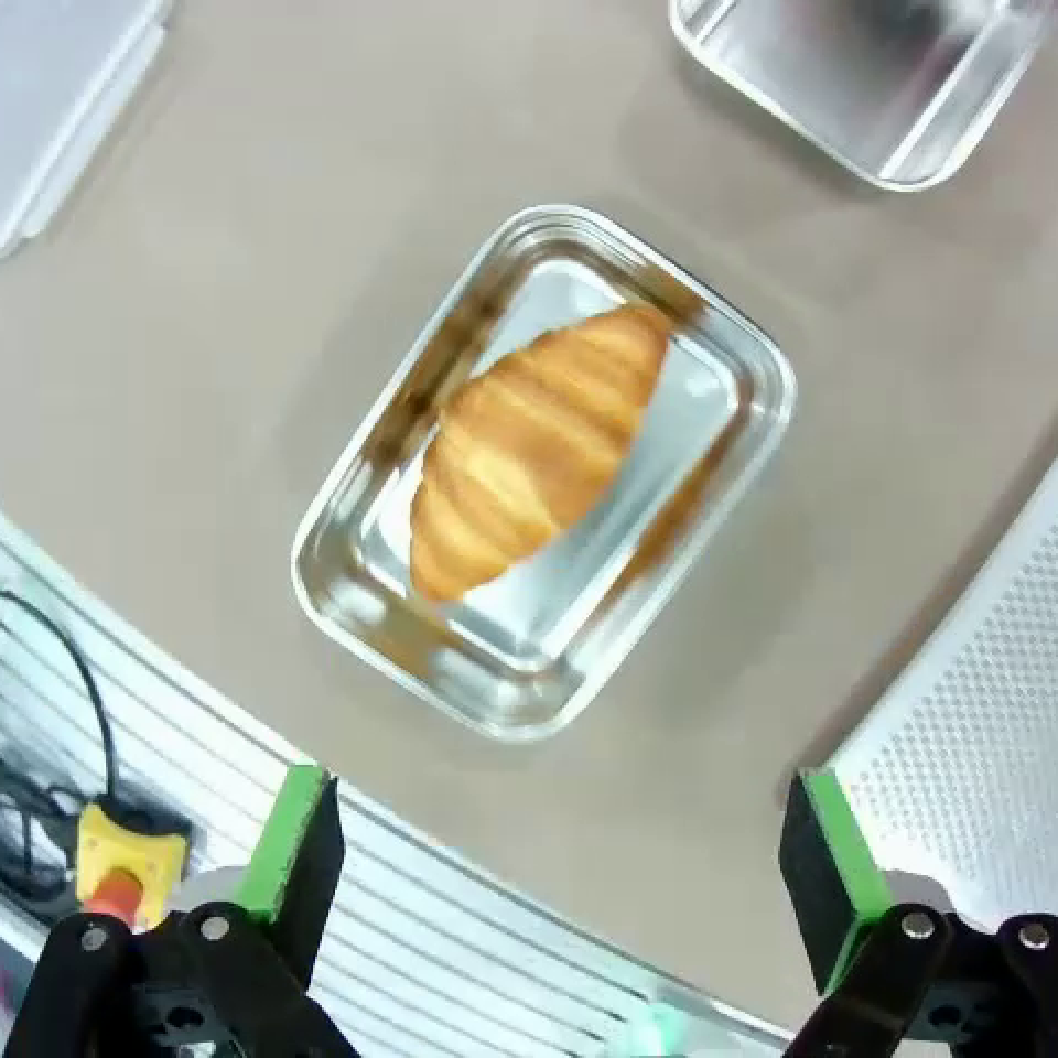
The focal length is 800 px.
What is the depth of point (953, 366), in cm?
32.7
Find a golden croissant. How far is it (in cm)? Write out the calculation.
Pixel: (532, 441)
Edges: (413, 533), (667, 343)
Size in the image = sqrt((667 - 413)**2 + (533 - 343)**2) = 317 px
True size ~ 12.5 cm
Depth = focal length * true size / size in the image = 800 * 12.5 / 317 = 31.5 cm
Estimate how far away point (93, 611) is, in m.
0.502
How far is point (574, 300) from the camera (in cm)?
31.9
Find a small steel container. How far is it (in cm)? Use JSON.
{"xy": [516, 655], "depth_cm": 35.0}
